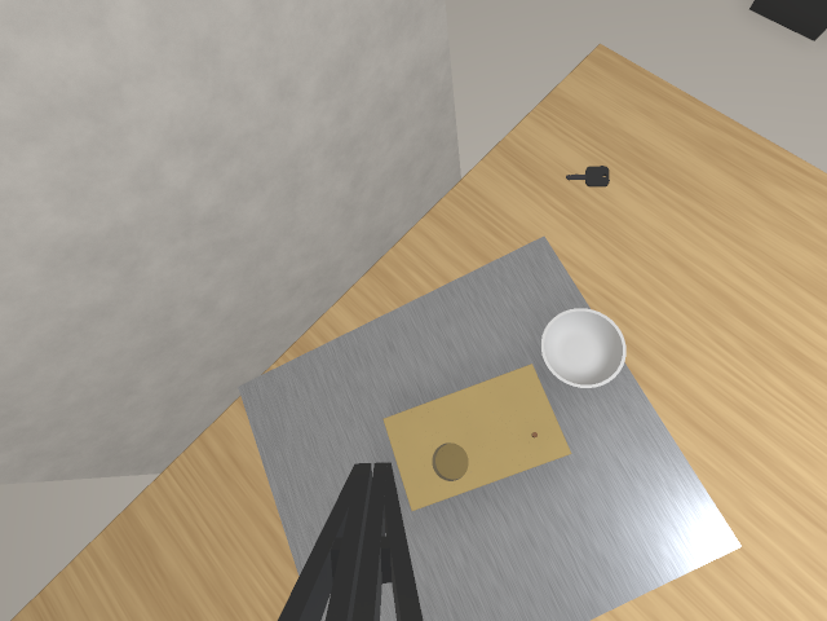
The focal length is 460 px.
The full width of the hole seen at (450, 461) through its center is 34mm.
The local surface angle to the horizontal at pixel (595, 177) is 1 degree.
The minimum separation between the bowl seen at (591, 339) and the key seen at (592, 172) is 156mm.
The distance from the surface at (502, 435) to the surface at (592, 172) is 316mm.
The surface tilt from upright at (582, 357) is 90 degrees.
